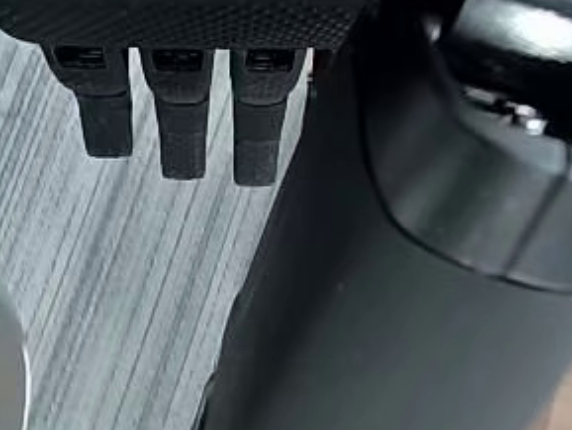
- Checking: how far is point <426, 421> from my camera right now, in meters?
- 0.07 m
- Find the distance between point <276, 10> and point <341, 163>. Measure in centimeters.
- 2 cm
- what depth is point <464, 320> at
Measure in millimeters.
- 64 mm
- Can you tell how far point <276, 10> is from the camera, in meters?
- 0.06 m
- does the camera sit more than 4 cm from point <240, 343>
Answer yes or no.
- Yes
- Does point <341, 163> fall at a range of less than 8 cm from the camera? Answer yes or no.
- Yes
